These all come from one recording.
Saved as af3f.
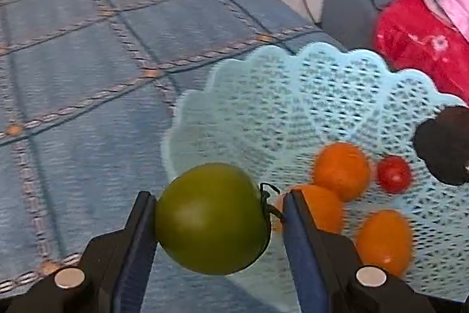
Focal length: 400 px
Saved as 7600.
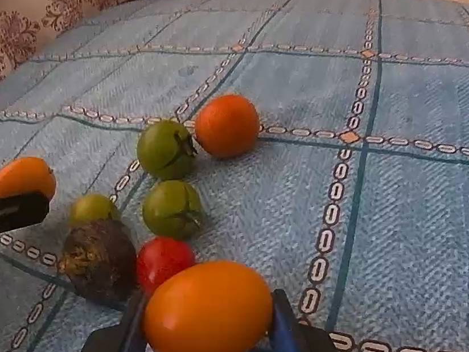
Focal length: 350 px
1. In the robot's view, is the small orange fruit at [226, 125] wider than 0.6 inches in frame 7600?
yes
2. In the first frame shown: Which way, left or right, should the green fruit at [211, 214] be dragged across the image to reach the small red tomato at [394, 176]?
right
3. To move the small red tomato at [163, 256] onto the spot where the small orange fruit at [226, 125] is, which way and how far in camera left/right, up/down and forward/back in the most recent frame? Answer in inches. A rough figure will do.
1 inch to the right, then 3 inches up, then 2 inches forward
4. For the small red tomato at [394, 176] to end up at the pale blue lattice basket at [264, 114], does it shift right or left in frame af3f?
left
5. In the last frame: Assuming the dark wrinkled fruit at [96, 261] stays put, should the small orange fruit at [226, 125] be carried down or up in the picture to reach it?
down
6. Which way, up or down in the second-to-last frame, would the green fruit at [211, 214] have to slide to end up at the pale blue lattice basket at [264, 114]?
up
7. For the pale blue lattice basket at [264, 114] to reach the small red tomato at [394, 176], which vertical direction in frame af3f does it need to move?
down
